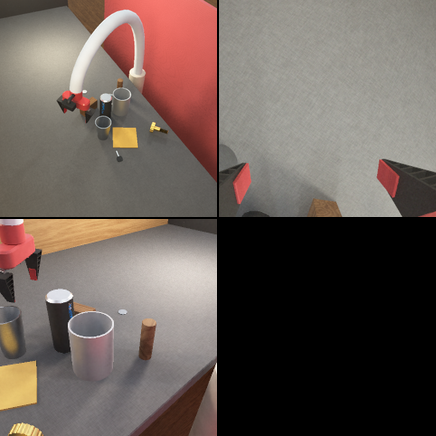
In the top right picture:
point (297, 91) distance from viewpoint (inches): 8.3
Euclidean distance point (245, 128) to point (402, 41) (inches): 10.0
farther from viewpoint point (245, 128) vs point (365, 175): point (365, 175)
